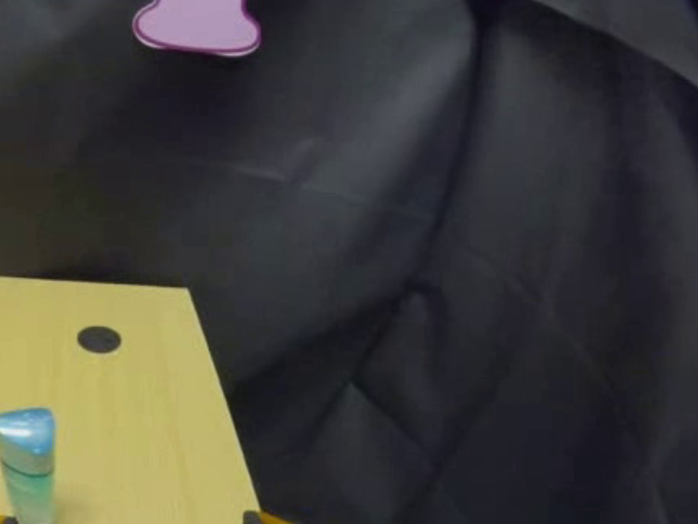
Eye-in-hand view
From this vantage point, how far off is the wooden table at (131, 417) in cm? 52.4 cm, roughly.
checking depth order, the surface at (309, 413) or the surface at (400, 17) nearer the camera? Closer: the surface at (400, 17)
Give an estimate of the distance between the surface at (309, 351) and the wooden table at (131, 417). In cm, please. 49.4 cm or so.
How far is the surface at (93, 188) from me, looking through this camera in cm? The camera is 68.8 cm from the surface at (93, 188).
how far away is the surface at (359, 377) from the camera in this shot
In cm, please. The depth is 106.6 cm.
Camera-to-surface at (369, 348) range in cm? The depth is 104.1 cm.
